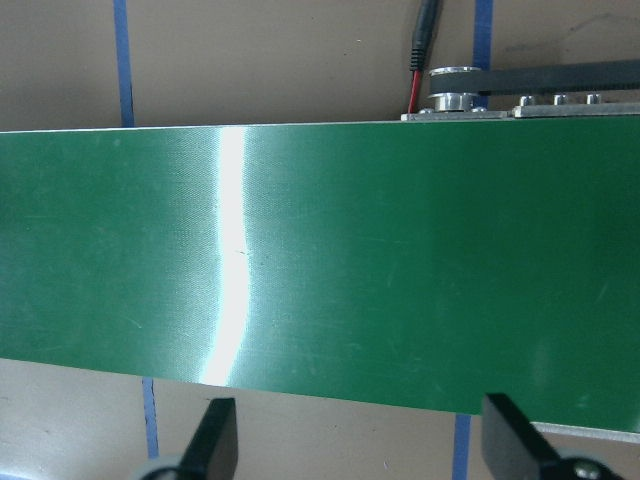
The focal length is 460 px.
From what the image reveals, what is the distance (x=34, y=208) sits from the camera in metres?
0.29

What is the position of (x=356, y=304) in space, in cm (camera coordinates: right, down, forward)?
(1.6, 3.6, 24.9)

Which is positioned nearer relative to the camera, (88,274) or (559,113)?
(559,113)

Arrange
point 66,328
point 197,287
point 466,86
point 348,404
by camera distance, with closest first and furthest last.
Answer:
point 466,86
point 197,287
point 66,328
point 348,404

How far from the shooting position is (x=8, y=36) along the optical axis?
1.137 ft

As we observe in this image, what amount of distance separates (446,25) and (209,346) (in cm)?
23.8

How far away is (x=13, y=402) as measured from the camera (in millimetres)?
413

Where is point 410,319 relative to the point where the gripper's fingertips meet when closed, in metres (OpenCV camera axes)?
(0.033, -0.017, 0.083)

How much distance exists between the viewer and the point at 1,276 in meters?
0.30

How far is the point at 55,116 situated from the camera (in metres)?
0.35

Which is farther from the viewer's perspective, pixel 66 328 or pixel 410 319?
pixel 66 328

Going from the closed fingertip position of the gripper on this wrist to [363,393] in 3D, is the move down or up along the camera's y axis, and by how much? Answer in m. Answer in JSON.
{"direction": "down", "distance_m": 0.026}

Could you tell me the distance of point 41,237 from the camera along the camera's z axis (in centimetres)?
29.0

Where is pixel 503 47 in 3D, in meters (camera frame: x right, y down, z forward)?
(0.104, -0.112, 0.271)

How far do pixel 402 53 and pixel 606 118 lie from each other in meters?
0.13

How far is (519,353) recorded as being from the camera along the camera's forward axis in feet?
0.76

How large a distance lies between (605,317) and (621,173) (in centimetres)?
6.8

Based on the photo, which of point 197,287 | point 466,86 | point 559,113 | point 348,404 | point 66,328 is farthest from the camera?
point 348,404

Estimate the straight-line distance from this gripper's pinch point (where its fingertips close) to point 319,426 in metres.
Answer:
0.20

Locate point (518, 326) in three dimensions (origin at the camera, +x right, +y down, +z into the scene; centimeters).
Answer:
(9.6, 4.5, 23.0)

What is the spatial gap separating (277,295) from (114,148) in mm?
128

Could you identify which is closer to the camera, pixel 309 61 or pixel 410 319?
pixel 410 319

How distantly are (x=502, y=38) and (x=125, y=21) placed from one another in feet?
0.83

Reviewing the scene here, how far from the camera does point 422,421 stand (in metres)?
0.33

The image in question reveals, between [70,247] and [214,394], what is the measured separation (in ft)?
0.52

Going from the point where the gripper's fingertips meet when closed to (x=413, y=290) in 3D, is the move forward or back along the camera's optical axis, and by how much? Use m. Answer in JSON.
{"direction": "forward", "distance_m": 0.081}

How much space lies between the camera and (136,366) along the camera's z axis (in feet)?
0.94
